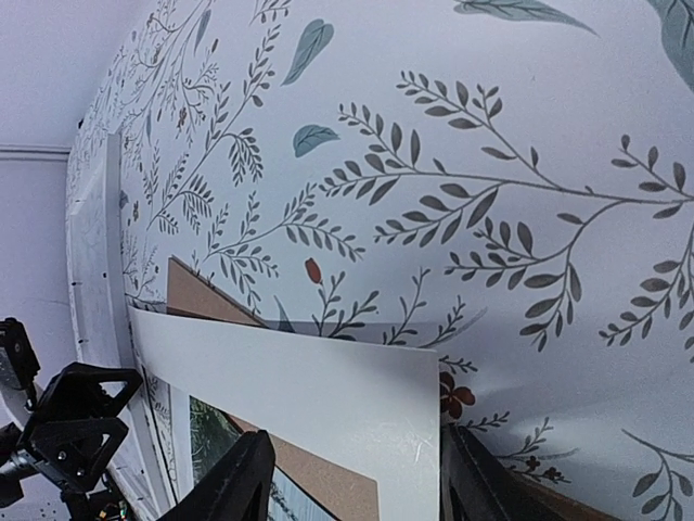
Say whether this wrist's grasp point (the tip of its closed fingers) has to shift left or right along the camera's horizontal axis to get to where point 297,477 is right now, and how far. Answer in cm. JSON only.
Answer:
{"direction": "left", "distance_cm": 2.4}

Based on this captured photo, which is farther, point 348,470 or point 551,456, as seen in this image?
point 348,470

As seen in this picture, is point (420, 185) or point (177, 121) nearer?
point (420, 185)

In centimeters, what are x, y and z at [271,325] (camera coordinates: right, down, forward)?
(-3.2, 2.8, 15.0)

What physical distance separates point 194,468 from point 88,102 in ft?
2.07

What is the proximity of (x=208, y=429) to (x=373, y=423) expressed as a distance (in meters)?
0.13

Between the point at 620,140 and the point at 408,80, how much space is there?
6.3cm

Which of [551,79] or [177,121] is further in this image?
[177,121]

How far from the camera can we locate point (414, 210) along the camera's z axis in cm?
10.4

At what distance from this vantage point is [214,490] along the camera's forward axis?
0.06m

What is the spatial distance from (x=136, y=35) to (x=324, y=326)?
38.8cm

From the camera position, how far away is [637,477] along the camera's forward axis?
6.2cm

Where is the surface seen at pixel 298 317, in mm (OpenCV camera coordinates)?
(-19, 22, 139)

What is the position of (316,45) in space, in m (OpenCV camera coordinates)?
(-0.013, -0.083, 0.127)

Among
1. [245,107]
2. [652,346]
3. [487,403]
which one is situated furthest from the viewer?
[245,107]

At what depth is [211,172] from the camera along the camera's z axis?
0.18 m

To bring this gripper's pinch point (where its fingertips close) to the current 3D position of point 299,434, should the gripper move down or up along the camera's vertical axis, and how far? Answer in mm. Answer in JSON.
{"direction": "down", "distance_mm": 20}

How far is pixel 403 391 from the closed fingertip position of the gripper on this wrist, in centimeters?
2.4

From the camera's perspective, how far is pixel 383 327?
0.11 m

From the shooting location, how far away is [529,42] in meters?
0.08

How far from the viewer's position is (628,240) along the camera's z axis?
67mm

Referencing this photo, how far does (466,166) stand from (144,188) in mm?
250

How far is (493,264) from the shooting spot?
0.293 feet

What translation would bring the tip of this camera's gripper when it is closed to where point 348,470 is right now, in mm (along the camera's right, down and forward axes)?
(-1, 27, 31)

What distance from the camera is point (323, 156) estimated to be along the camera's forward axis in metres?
0.13

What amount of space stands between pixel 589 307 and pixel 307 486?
134mm

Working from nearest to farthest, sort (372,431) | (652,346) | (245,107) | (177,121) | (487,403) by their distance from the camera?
(652,346)
(487,403)
(372,431)
(245,107)
(177,121)
